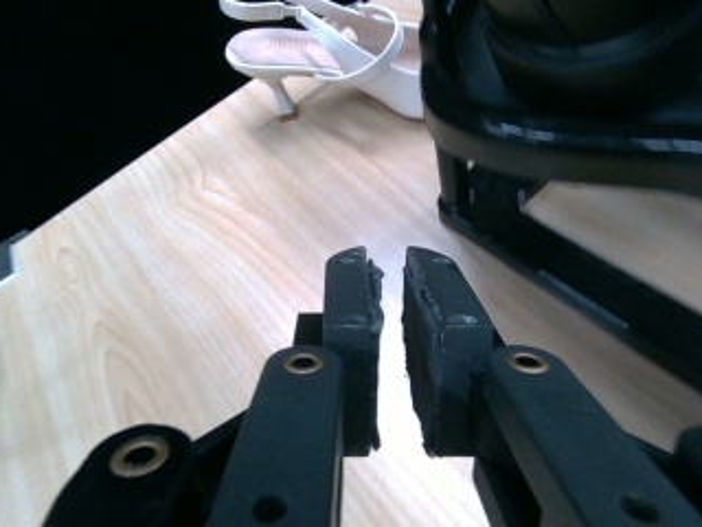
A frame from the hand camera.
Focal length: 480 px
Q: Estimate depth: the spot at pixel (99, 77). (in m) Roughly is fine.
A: The camera sees the spot at pixel (99, 77) at a depth of 0.46 meters.
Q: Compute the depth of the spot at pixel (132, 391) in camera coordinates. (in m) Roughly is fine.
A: The spot at pixel (132, 391) sits 0.29 meters from the camera.
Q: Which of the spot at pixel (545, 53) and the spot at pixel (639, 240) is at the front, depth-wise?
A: The nearer to the camera, of the spot at pixel (545, 53) and the spot at pixel (639, 240), is the spot at pixel (545, 53).
